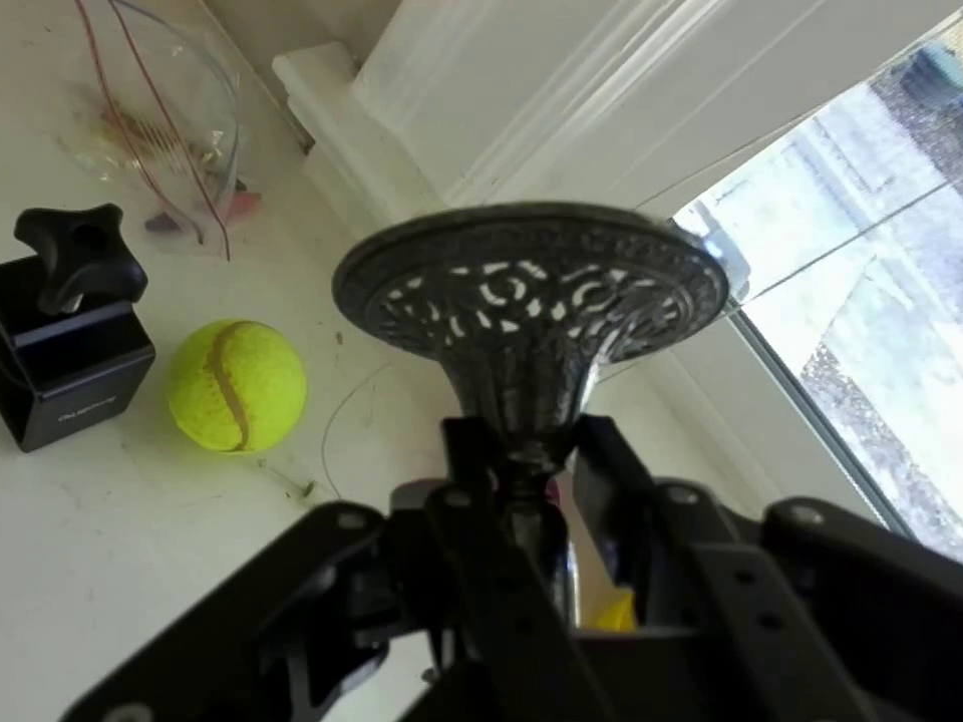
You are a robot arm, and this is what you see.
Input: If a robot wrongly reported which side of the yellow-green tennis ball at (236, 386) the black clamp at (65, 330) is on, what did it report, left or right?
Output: right
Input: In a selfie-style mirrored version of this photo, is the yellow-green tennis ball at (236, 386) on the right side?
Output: yes
